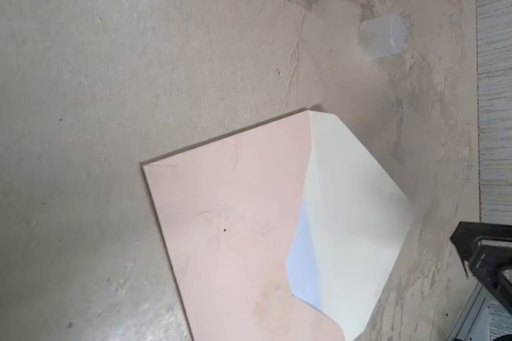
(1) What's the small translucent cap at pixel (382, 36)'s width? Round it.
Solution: Looks like 4 centimeters.
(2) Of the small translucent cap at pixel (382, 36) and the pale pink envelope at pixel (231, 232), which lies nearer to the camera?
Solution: Looks like the pale pink envelope.
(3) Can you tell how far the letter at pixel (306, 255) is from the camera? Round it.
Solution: Around 22 centimeters.
